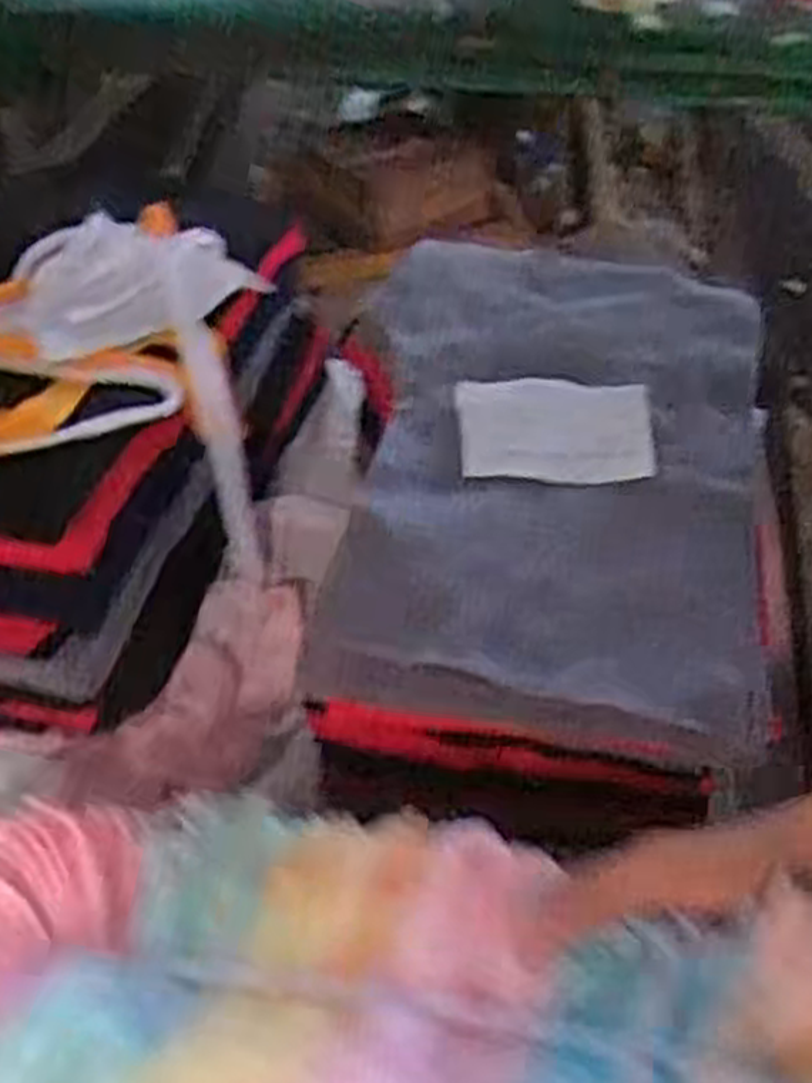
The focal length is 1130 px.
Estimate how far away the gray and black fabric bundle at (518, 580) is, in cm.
65.1
